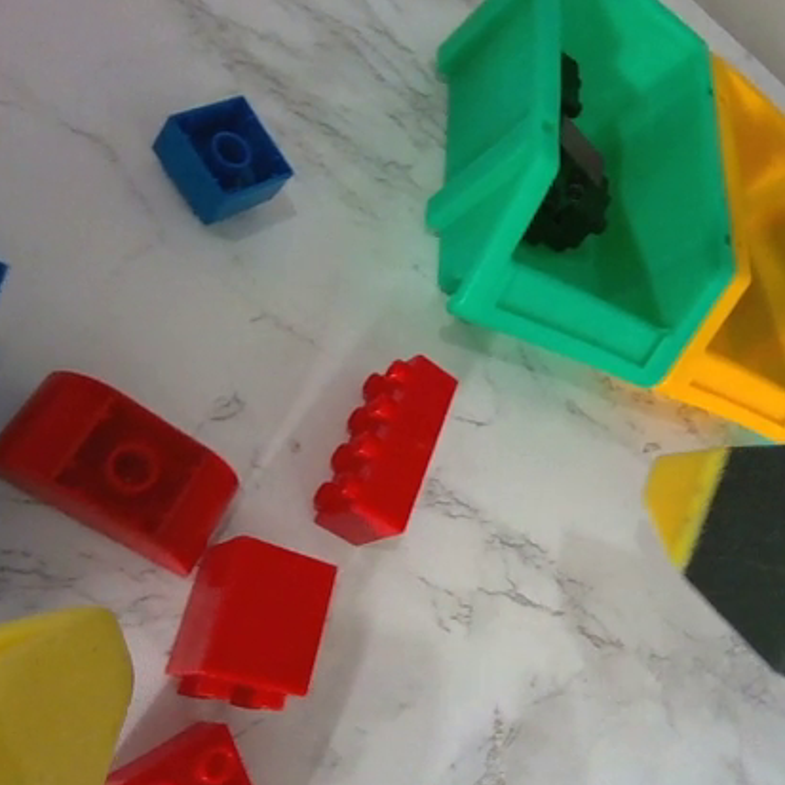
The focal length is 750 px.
Input: If the long red lego near x=84, y=449 tows the blue brick near x=215, y=147 behind it, which way is the pair heading in the image, left or right?
Output: left
Input: Coming at the long red lego near x=84, y=449 from the side nearest the gripper: is that from the right or left in the image?
Output: right
Input: Viewing the camera frame through a mirror by mistake, on which side of the gripper would the blue brick near x=215, y=147 seem to be, right or left?
Output: right
